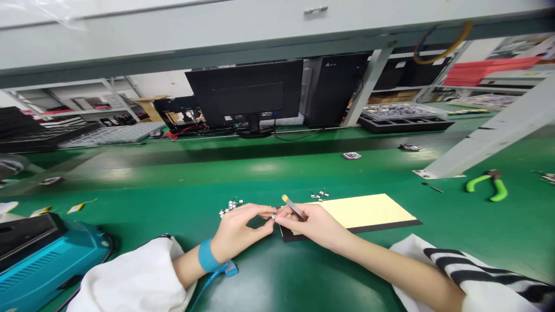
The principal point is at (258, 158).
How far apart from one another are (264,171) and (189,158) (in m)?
0.38

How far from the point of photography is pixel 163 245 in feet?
0.66

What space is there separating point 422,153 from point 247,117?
26.51 inches

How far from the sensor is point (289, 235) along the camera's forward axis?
250 millimetres

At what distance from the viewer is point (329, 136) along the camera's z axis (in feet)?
2.03

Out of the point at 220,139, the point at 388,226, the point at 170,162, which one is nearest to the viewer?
the point at 388,226

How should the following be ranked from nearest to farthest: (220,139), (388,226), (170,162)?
(388,226) → (170,162) → (220,139)

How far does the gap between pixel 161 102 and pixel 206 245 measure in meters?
0.76

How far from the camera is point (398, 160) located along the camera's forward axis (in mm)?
424

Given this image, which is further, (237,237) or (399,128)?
(399,128)

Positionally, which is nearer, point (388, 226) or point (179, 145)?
point (388, 226)

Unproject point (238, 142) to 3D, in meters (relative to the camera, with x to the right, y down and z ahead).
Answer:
(-0.097, -0.105, 0.652)

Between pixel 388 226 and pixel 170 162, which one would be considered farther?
pixel 170 162

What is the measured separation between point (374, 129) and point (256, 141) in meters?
0.53

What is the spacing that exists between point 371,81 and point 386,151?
1.177ft

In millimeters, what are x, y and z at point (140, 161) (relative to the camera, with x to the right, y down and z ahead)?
(-510, 16, 581)

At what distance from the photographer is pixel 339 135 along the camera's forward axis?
61.6 centimetres

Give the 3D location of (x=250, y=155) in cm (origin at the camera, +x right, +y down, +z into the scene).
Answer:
(-3.8, -2.2, 64.5)

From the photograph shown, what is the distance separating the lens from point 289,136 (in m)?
0.62

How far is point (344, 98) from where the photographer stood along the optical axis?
0.58 meters

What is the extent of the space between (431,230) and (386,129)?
1.746ft

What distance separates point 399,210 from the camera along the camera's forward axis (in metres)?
0.28

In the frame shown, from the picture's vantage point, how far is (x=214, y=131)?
0.74 m
